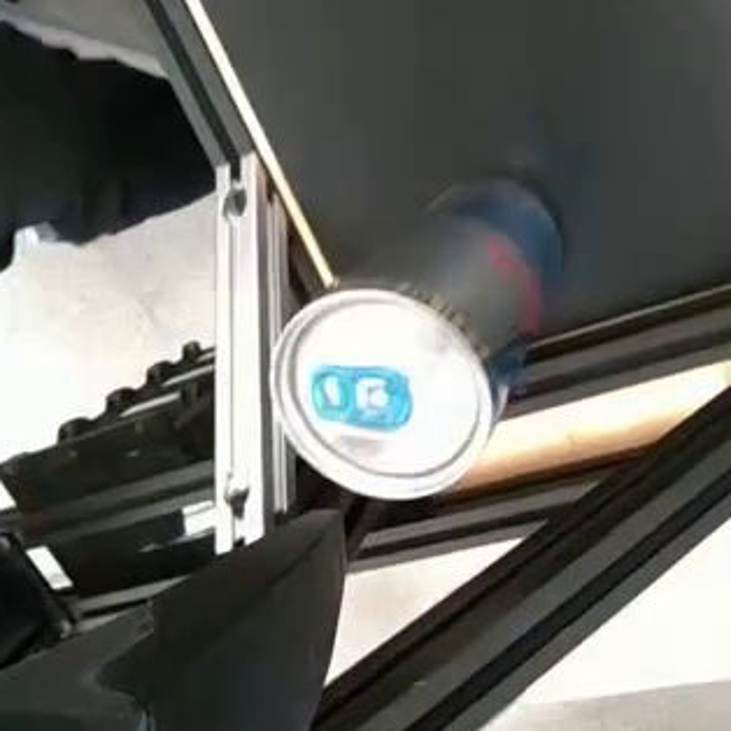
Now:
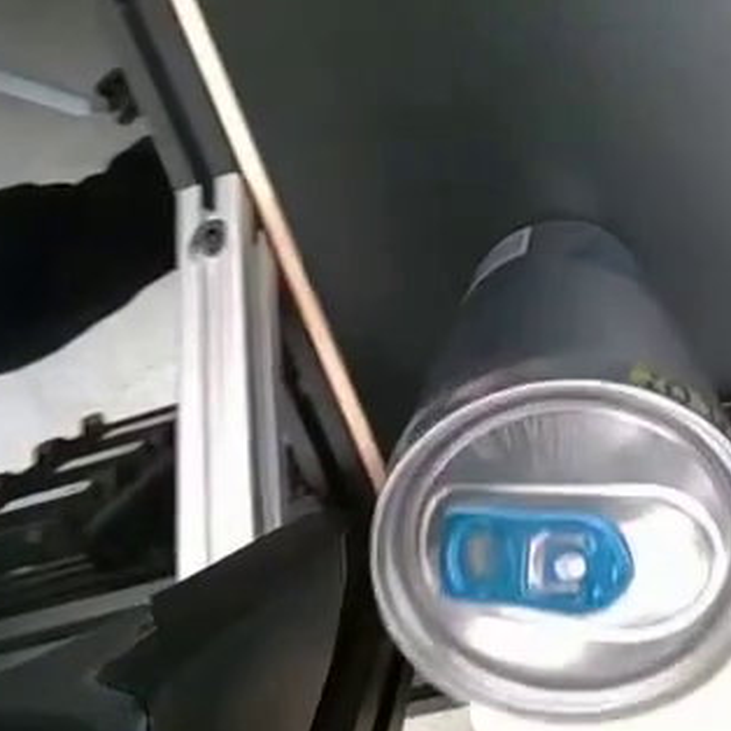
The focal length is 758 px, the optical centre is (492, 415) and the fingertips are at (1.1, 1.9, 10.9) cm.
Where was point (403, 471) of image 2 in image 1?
[287, 341]
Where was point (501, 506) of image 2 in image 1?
[343, 362]
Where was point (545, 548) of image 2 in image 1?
[365, 388]
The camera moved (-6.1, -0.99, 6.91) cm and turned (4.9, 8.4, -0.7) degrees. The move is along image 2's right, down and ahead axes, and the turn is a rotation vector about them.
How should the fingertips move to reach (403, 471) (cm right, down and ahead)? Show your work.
Match in image 1: (287, 341)
Lens distortion: small
With the camera's turn undone = (287, 341) rotated by (-4.9, -8.4, 0.7) degrees = (164, 401)
Parallax in x = 164 - 403 = -239 px
Pixels from centre = 164 - 492 = -328 px
Depth = (focal length · move right - pixels from centre · move ahead) / parallax = (758 · (-6.1) - (-328) · 6.91) / (-239) = (-4623.8 - (-2266.48)) / (-239) = -2357.32 / (-239) = 9.9 cm
Right of the camera = (x - centre x) · depth / focal length = (403 - 492) · 9.9 / 758 = -1.2 cm
Down from the camera = (y - centre y) · depth / focal length = (471 - 415) · 9.9 / 758 = 0.7 cm
From the fingertips = (right, down, depth) - fingertips = (-1.2, 0.7, 9.9) - (1.1, 1.9, 10.9) = (-2.3, -1.2, -1.0) cm
Between the fingers? maybe
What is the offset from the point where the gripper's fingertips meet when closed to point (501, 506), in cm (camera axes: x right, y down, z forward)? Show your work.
Match in image 1: (343, 362)
Lens distortion: small
With the camera's turn undone = (343, 362) rotated by (-4.9, -8.4, 0.7) degrees = (224, 424)
Parallax in x = 224 - 501 = -277 px
Pixels from centre = 224 - 492 = -268 px
Depth = (focal length · move right - pixels from centre · move ahead) / parallax = (758 · (-6.1) - (-268) · 6.91) / (-277) = (-4623.8 - (-1851.88)) / (-277) = -2771.92 / (-277) = 10.0 cm
Right of the camera = (x - centre x) · depth / focal length = (501 - 492) · 10.0 / 758 = 0.1 cm
Down from the camera = (y - centre y) · depth / focal length = (506 - 415) · 10.0 / 758 = 1.2 cm
From the fingertips = (right, down, depth) - fingertips = (0.1, 1.2, 10.0) - (1.1, 1.9, 10.9) = (-1.0, -0.7, -0.9) cm
Between the fingers? yes
